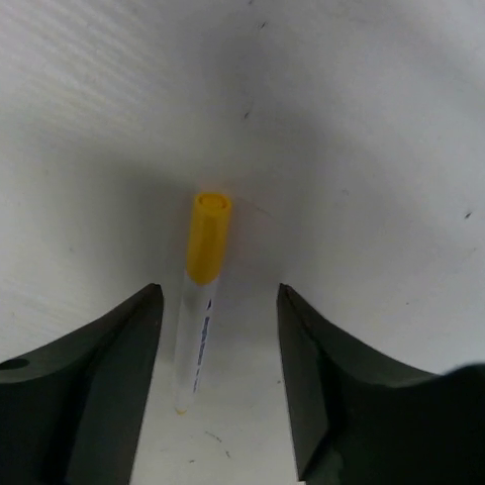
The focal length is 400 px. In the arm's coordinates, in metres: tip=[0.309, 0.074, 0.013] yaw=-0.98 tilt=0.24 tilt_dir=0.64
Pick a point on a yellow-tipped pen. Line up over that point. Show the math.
Yellow-tipped pen: at (200, 304)
Going straight down, the gripper lands at: (219, 289)
Error right in the picture ≈ -0.007 m
Error up in the picture ≈ -0.009 m
Picture right, in the arm's axes = (cos(yaw), sin(yaw)) = (cos(-0.98), sin(-0.98)) = (0.557, -0.830)
Picture up, in the arm's axes = (-sin(yaw), cos(yaw)) = (0.830, 0.557)
Move = error right · picture right + error up · picture up = -0.007 · (0.557, -0.830) + (-0.009) · (0.830, 0.557) = (-0.011, 0.001) m
New position = tip + move = (0.309, 0.074) + (-0.011, 0.001) = (0.298, 0.075) m
Length of the move = √((-0.011)² + 0.001²) = 0.011 m
Lined up to begin with (within 0.02 m)? 0.011 < 0.02, so yes
